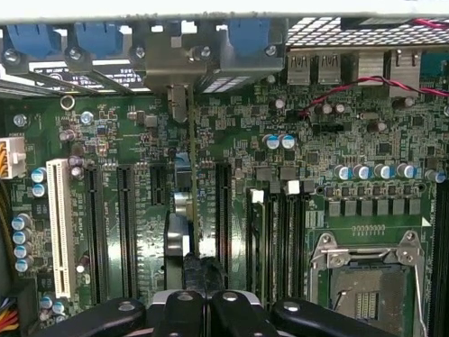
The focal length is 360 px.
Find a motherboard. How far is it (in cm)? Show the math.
Location: (307, 203)
Endpoints: (11, 189), (438, 209)
Span in the image = √((438 − 11)² + (209 − 189)²) = 427 px
Actual span ≈ 27.8 cm
Depth = focal length × actual span ÷ span in the image = 360 × 27.8 ÷ 427 = 23.4 cm
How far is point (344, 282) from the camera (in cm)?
23.3
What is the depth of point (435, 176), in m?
0.221
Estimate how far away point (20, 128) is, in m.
0.221
